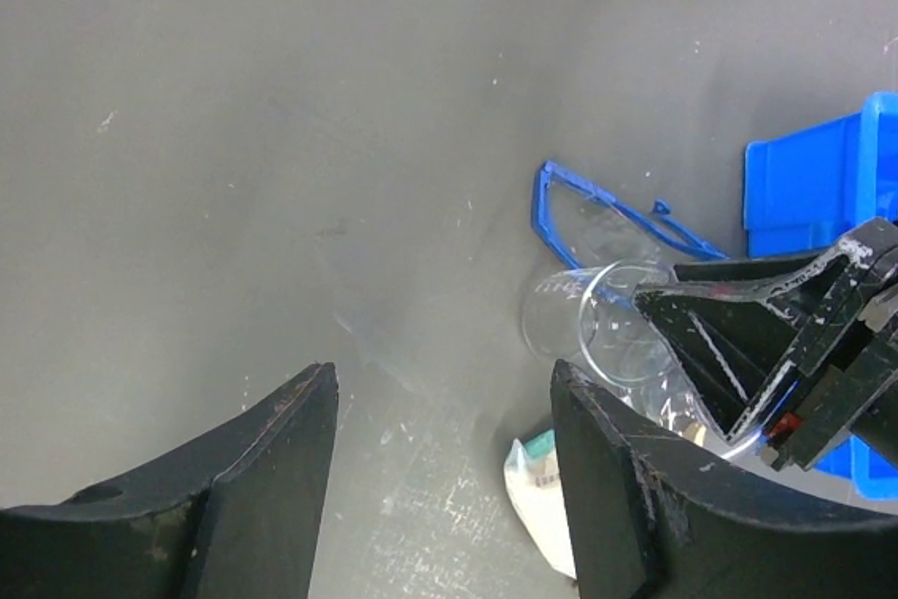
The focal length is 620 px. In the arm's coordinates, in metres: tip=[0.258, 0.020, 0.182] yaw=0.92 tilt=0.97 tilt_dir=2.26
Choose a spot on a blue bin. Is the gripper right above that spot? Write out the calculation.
Blue bin: at (819, 181)
Spot straight below the gripper: (338, 355)
Offset right in the picture ≈ 0.245 m
Offset up in the picture ≈ 0.091 m
Picture right, in the arm's axes = (cos(yaw), sin(yaw)) = (cos(0.92), sin(0.92)) = (0.606, 0.796)
Picture up, in the arm's axes = (-sin(yaw), cos(yaw)) = (-0.796, 0.606)
Move = offset right × picture right + offset up × picture up = 0.245 × (0.606, 0.796) + 0.091 × (-0.796, 0.606) = (0.076, 0.250) m
Target = tip + move = (0.258, 0.020) + (0.076, 0.250) = (0.334, 0.270) m
Length of the move = √(0.076² + 0.250²) = 0.261 m
Lined up (within 0.02 m)? 0.261 ≥ 0.02, so no
